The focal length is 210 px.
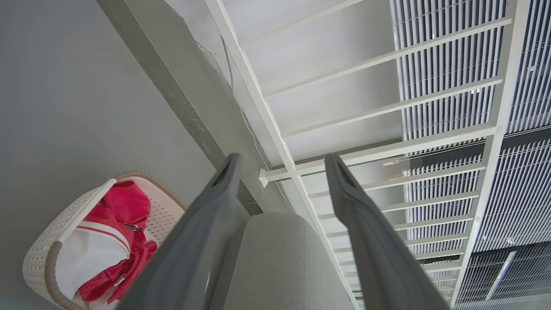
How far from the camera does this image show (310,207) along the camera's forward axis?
111.4cm

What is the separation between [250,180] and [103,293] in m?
0.62

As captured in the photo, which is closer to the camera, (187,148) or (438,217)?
(187,148)

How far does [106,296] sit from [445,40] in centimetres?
106.8

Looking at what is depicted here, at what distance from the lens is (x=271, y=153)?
1184 mm

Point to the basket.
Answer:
[41,253]

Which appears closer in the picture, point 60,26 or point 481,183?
point 60,26

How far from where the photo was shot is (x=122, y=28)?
548 mm

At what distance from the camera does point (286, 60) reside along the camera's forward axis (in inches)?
36.59

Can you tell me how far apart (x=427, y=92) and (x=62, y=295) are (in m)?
1.04

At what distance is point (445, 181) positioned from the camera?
986 millimetres

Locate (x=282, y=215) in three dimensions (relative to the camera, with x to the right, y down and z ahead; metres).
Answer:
(0.027, 0.237, 0.737)

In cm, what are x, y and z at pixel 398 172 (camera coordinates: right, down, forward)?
(60.1, 11.6, 101.1)

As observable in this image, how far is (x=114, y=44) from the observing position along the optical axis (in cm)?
53.9

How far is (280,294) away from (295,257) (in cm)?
10.5

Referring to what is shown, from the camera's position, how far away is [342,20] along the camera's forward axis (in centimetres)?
81.5

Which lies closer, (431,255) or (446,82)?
(446,82)

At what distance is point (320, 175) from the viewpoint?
1.24 metres
